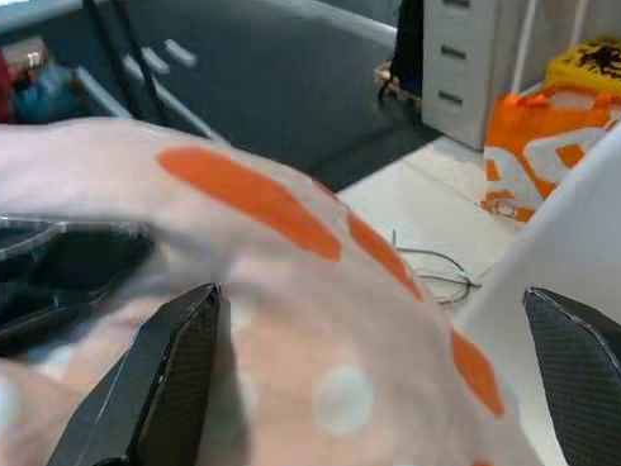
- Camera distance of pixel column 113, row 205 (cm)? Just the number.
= 12.1
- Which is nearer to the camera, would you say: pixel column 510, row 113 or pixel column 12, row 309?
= pixel column 12, row 309
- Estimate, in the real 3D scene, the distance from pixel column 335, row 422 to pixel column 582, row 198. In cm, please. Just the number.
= 32.6
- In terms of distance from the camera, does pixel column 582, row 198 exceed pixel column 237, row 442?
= Yep
